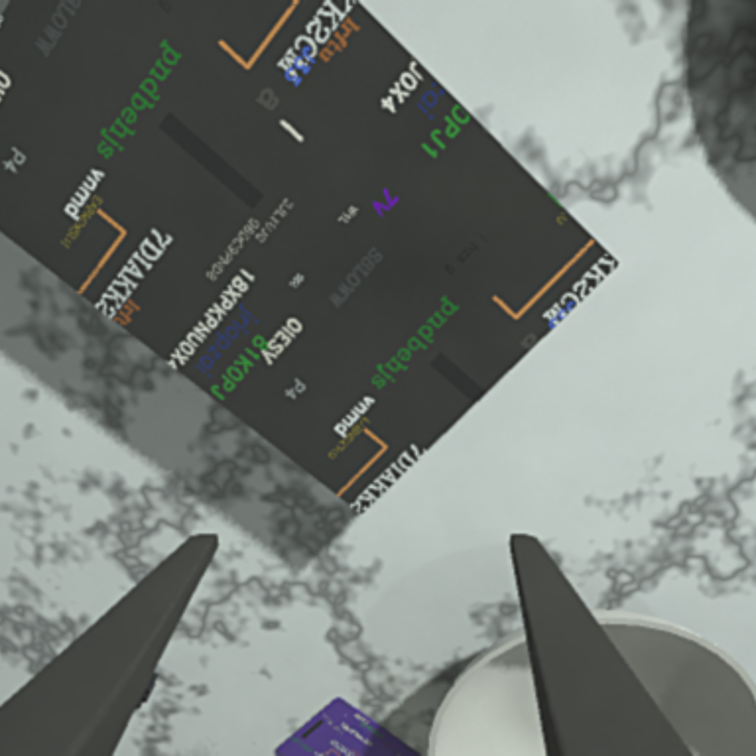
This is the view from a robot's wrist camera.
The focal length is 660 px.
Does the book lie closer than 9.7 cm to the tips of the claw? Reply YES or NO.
NO.
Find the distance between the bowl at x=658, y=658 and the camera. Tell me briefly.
Maybe 32.0 cm.
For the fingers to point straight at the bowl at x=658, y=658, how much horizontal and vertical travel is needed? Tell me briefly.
12.7 cm to the right and 14.5 cm down to line up with the bowl at x=658, y=658.
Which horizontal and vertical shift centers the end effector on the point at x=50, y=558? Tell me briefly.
Just 16.4 cm to the left and 9.6 cm down.
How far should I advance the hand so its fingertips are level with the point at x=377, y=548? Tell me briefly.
13.0 cm.
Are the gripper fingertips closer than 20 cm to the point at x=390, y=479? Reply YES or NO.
YES.
